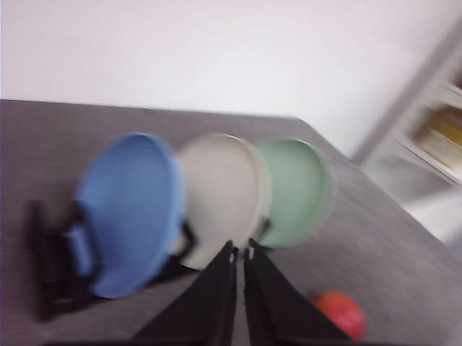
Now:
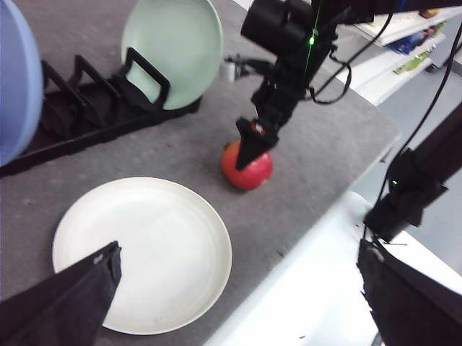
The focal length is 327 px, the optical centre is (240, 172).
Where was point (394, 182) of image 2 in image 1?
out of view
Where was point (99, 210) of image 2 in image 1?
out of view
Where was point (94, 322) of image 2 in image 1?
on the gripper
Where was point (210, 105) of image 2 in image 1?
[297, 242]
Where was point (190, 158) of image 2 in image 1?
hidden
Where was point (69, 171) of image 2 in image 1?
[165, 303]
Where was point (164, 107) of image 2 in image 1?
[259, 244]
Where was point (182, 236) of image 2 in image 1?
out of view
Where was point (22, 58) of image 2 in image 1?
[168, 206]
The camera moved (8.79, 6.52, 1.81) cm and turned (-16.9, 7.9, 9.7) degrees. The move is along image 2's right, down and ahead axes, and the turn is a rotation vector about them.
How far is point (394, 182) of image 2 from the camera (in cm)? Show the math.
Same point in image 1: out of view, so can't triangulate
Depth ~ 51.9 cm
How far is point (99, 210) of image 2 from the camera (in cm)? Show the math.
Same point in image 1: out of view, so can't triangulate
Depth ~ 41.7 cm
